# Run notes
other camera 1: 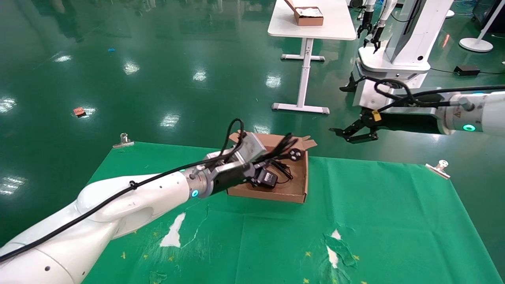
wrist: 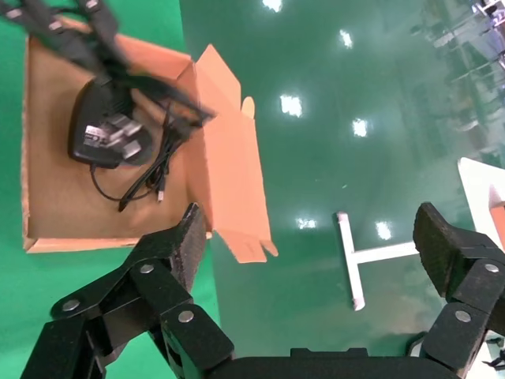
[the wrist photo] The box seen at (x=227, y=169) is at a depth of 51.5 centimeters.
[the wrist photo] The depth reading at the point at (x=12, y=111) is 37.3 centimeters.
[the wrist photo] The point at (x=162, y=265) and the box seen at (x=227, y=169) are 41.2 centimeters apart.
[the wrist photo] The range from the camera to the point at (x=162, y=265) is 10.7 centimeters.
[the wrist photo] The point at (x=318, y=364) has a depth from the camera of 6.7 centimeters.
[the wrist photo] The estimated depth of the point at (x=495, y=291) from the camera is 8.4 centimeters.
